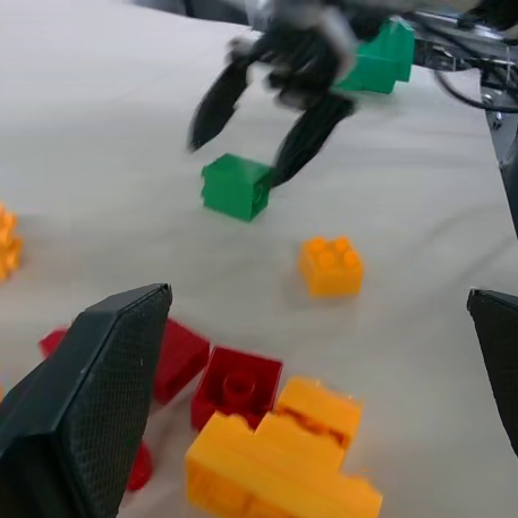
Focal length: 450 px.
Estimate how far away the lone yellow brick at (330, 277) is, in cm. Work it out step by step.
True span ≈ 3.6 cm
Edge pixels: (329, 240), (332, 298)
Span in the image = √((332 - 329)² + (298 - 240)²) = 58 px
Depth = focal length · true span / span in the image = 450 · 3.6 / 58 = 27.9 cm
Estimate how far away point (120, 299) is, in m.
0.085
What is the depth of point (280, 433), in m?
0.156
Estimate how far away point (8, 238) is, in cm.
24.4
